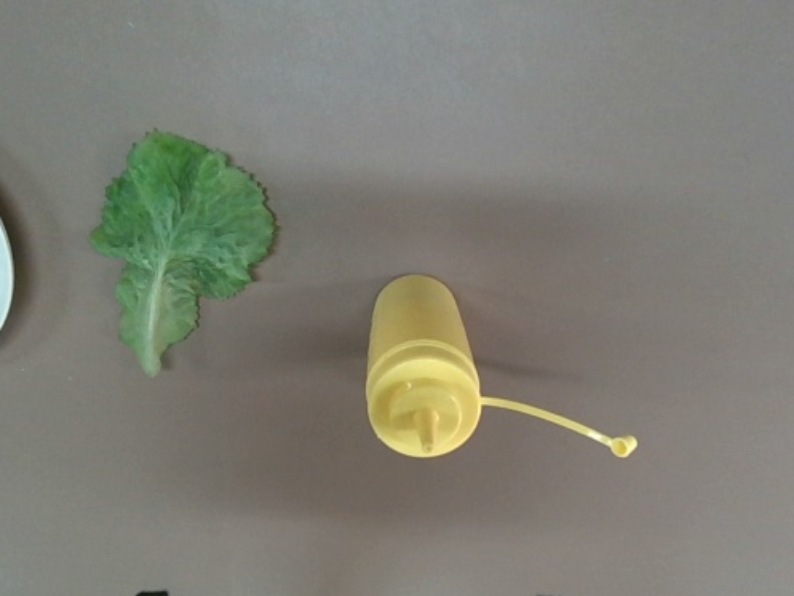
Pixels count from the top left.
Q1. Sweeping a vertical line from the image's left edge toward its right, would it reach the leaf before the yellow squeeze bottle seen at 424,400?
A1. yes

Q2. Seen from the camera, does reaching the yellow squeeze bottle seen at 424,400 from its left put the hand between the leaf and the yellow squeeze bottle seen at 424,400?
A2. yes

